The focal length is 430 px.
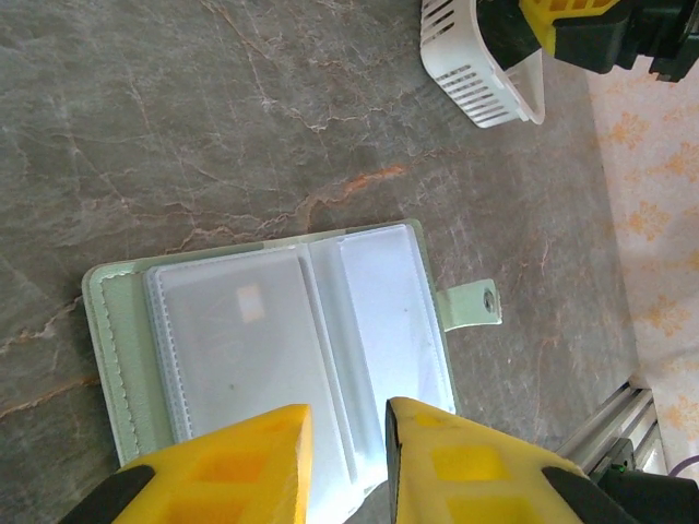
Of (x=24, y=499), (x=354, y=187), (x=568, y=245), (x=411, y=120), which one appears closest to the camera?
(x=24, y=499)

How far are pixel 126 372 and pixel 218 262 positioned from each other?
0.04 metres

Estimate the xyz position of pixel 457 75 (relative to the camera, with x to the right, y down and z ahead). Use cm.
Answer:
(6.7, -11.0, 25.2)

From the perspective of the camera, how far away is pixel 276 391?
0.14 metres

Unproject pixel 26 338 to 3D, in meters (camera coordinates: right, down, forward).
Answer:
(-0.074, 0.018, 0.099)

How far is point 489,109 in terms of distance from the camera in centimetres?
28.0

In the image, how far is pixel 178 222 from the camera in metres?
0.13

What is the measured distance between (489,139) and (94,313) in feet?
0.98

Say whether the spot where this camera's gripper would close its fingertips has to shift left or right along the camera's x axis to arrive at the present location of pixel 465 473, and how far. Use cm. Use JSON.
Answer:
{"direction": "right", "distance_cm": 1.9}

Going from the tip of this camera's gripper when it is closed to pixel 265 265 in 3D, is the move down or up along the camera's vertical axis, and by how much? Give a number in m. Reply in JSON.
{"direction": "up", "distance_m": 0.034}

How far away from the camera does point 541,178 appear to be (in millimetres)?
402

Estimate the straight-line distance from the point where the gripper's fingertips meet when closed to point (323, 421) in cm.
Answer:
5.7

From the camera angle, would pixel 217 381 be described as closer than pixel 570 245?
Yes

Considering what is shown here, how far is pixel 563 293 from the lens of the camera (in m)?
0.39

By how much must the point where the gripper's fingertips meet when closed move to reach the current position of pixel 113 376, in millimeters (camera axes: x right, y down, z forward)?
(-57, -8, 9)

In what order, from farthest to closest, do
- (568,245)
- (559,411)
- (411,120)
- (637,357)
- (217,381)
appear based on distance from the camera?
1. (637,357)
2. (568,245)
3. (559,411)
4. (411,120)
5. (217,381)

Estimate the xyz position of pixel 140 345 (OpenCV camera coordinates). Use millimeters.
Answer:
(-52, 21, 109)

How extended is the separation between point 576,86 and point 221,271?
63.2cm

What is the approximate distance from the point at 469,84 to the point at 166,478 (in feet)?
0.85

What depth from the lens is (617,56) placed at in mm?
250

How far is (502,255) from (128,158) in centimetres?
25.5

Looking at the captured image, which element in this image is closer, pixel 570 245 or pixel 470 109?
pixel 470 109

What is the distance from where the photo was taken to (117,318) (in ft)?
0.35

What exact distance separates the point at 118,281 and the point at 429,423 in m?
0.08

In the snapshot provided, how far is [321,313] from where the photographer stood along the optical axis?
0.15 meters

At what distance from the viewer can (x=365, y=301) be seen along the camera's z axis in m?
0.17

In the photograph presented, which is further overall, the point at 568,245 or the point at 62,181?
the point at 568,245
